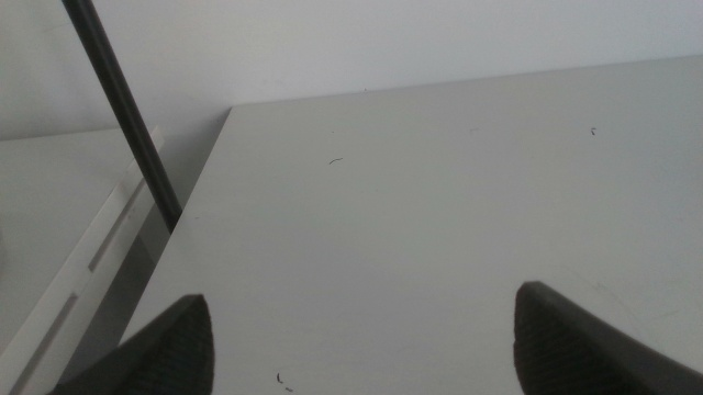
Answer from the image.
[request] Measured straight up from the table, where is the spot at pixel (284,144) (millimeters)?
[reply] 0 mm.
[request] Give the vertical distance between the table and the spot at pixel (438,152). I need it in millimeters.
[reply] 0 mm.
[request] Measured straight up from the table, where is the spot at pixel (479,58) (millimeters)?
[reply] 33 mm.
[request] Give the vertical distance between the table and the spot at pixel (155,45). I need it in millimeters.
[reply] 94 mm.
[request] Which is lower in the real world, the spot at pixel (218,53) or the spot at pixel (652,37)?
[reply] The spot at pixel (652,37).
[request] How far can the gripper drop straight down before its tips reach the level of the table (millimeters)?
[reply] 175 mm.
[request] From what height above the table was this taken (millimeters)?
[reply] 271 mm.
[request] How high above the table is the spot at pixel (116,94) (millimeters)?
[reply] 126 mm.
